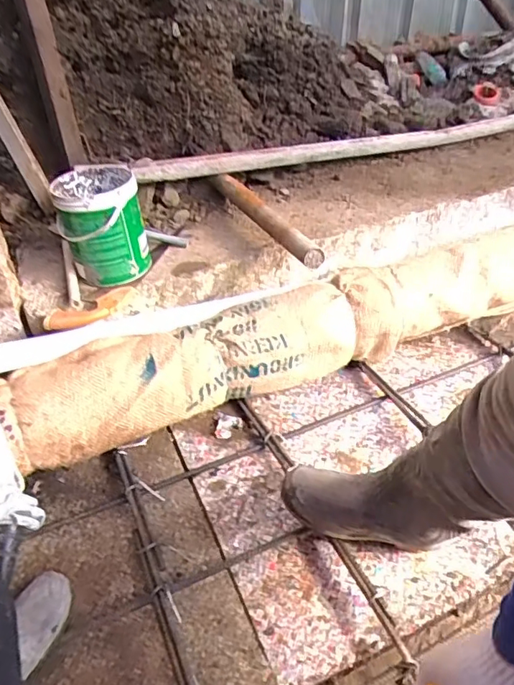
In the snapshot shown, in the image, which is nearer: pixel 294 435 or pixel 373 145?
pixel 294 435

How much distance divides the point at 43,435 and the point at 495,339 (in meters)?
1.02

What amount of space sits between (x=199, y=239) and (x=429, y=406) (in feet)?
2.11

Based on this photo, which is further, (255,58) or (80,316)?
(255,58)

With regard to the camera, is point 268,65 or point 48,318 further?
point 268,65

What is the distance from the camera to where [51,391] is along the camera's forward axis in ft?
3.12

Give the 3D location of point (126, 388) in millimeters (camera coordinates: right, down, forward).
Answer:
(-239, 85, 979)

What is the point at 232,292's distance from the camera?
1.23 m

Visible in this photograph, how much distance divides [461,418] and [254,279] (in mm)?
676

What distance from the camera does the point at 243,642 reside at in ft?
2.68

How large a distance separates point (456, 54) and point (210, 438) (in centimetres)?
160.8

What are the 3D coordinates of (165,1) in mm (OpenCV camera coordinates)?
(-220, -817, 1281)

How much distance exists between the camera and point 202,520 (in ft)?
3.16

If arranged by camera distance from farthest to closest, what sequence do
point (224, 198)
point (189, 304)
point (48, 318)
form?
point (224, 198), point (189, 304), point (48, 318)

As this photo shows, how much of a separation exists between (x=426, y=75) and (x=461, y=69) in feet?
0.40

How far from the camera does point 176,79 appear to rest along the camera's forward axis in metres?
1.33

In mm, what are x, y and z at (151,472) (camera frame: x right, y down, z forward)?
(-204, 252, 1036)

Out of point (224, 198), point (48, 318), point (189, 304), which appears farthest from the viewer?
point (224, 198)

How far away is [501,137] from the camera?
5.482 feet

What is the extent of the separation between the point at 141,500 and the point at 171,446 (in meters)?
0.12

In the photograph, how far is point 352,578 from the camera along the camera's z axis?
87.2 cm

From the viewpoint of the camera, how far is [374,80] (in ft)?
5.38

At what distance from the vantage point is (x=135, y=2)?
1.29 m
